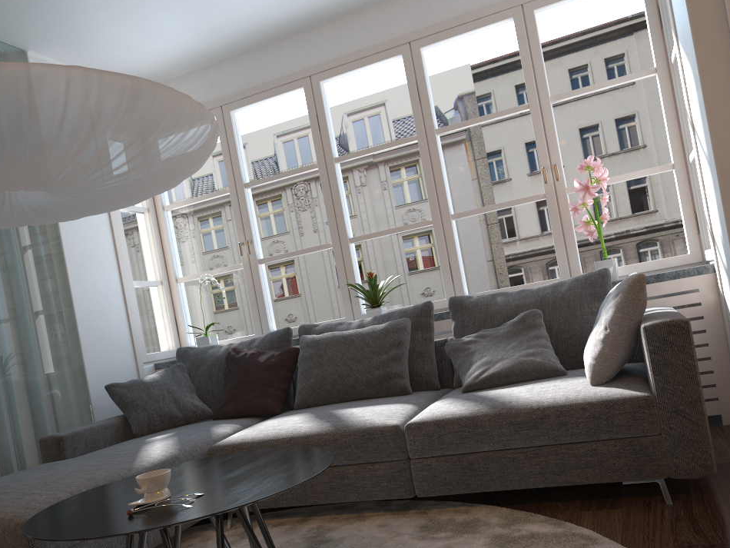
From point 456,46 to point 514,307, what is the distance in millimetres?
26323

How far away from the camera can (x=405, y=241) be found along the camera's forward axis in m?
61.5

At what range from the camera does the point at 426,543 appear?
2.38 meters

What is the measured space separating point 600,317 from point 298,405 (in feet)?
5.31

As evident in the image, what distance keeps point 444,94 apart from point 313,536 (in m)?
59.3

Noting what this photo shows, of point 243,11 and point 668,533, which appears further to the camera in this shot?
point 243,11

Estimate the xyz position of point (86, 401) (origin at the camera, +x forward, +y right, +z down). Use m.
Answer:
(3.98, -1.65, 0.76)

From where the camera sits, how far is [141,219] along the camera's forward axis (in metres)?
39.8

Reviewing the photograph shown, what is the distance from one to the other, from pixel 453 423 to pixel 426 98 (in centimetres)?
231

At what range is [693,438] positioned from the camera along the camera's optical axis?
234cm

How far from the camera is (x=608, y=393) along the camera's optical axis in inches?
98.1

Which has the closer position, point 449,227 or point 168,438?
point 168,438

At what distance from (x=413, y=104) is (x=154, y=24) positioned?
1608 millimetres

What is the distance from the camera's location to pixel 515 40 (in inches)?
1058

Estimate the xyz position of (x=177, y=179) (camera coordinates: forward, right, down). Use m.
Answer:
(2.61, -0.71, -0.36)

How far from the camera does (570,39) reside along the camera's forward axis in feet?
182

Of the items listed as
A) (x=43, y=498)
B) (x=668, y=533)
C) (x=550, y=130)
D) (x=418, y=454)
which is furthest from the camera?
(x=550, y=130)

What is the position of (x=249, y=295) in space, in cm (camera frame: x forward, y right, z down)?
(470, -80, 15)

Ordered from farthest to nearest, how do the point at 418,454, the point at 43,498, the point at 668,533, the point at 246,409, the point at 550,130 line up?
the point at 550,130 > the point at 246,409 > the point at 418,454 > the point at 43,498 > the point at 668,533

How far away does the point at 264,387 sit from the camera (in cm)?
367

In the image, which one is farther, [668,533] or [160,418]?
[160,418]

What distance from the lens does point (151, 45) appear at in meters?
4.40

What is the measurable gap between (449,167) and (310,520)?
5808cm
